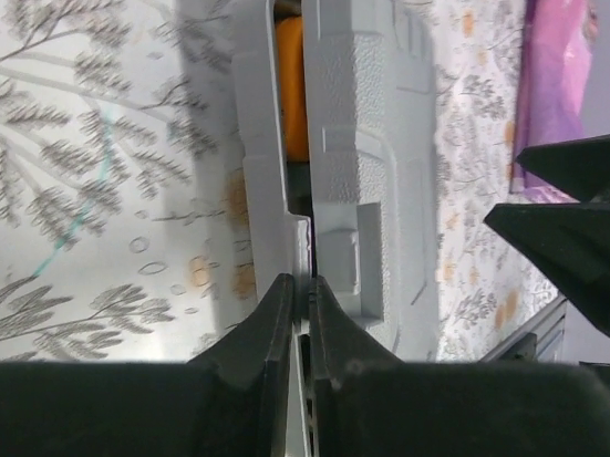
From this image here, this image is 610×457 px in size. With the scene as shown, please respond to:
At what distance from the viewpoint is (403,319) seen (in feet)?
0.585

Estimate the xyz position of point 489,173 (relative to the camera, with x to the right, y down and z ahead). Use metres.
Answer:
(0.182, -0.054, 0.420)

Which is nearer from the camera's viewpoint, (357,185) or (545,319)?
(357,185)

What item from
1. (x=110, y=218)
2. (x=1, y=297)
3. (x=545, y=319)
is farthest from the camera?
(x=545, y=319)

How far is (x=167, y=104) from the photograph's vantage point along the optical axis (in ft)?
0.550

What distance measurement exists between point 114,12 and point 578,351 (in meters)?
0.846

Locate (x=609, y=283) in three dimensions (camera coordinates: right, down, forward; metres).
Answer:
(0.146, 0.027, 0.202)

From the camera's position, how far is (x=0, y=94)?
0.128 meters

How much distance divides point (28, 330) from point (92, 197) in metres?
0.048

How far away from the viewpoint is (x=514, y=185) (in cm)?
46.5

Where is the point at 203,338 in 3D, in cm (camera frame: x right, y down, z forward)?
(-4.5, 4.8, 19.0)

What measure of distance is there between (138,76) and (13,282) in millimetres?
82

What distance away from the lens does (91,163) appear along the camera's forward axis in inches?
5.86

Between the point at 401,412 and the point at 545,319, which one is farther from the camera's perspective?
the point at 545,319

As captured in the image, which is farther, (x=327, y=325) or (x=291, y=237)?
(x=291, y=237)

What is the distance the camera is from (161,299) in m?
0.173

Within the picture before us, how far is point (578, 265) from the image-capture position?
206mm

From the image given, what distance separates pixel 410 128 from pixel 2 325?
0.167 m

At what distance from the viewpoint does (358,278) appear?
15.0 cm

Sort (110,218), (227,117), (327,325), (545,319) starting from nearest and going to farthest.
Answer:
1. (327,325)
2. (110,218)
3. (227,117)
4. (545,319)

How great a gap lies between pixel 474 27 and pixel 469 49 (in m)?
0.020

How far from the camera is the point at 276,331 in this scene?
9.4cm

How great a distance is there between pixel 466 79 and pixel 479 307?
223 millimetres
